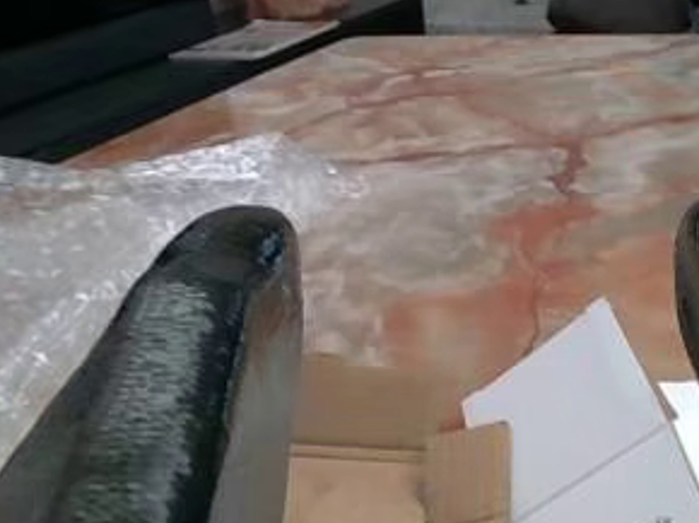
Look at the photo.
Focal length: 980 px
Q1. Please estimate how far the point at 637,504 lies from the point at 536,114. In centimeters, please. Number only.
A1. 45

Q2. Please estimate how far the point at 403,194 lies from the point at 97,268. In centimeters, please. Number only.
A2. 28

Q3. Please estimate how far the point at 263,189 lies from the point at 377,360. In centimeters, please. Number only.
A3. 10

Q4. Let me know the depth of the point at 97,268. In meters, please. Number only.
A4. 0.29

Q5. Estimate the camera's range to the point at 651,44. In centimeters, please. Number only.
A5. 79

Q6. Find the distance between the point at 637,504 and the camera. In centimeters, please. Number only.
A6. 23

